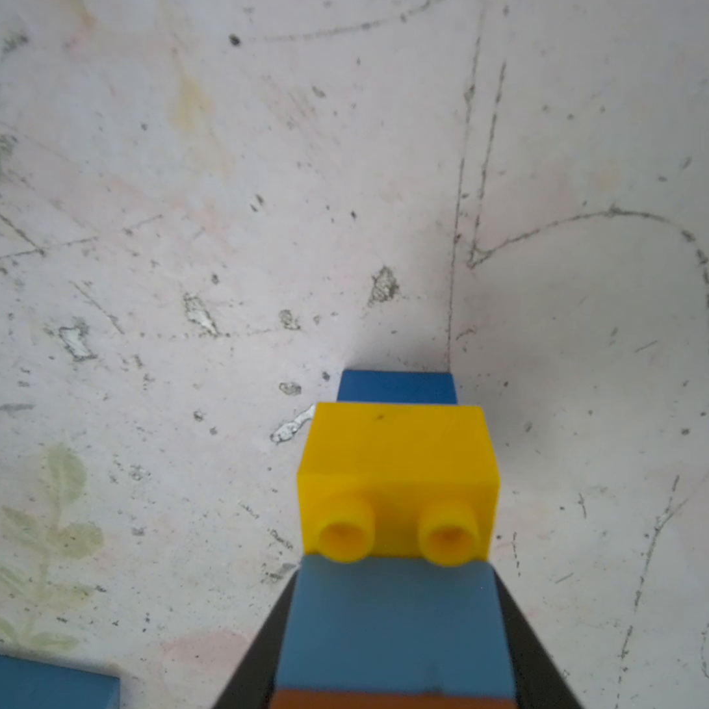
The gap from the gripper tips to the long blue brick at (394, 624) is around 3.3 cm.
